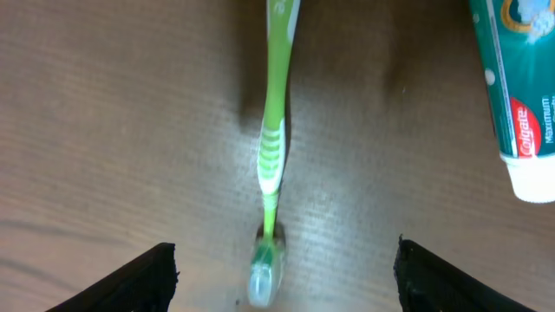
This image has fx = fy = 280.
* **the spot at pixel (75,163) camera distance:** 163 millimeters
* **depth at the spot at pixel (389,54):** 118 millimeters
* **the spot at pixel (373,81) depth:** 124 millimeters
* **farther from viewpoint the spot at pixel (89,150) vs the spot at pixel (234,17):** the spot at pixel (89,150)
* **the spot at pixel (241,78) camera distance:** 131 millimeters
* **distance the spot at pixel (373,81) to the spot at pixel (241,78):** 59 millimeters
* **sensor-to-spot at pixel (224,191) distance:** 158 millimeters
